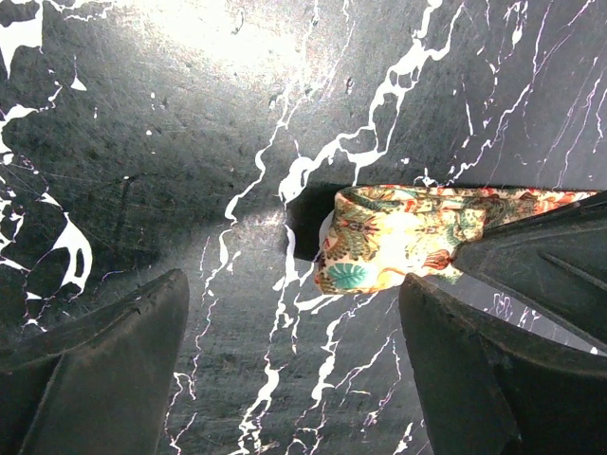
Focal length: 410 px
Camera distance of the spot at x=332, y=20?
I'd estimate 6.1 inches.
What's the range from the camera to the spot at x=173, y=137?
5.7 inches or so.
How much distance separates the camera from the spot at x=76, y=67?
Approximately 4.9 inches.
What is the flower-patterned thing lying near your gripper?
It is a strip of floral fabric, possibly a necktie, folded or rolled at one end.
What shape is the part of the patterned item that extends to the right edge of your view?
It is a long, narrow strip.
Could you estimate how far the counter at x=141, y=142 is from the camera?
Approximately 5.5 inches.
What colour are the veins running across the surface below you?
The veins are white.
